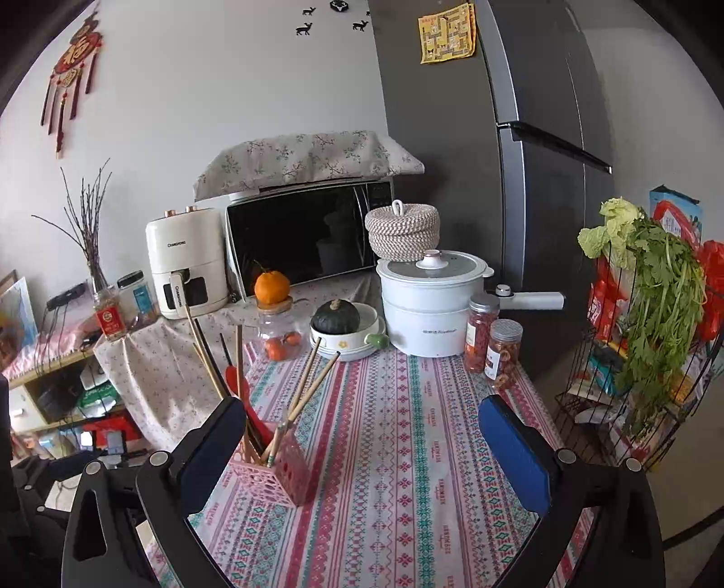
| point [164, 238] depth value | 561 mm |
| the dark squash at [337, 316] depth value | 569 mm |
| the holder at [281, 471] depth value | 267 mm |
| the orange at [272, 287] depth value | 564 mm |
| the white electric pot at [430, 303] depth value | 489 mm |
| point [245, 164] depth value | 518 mm |
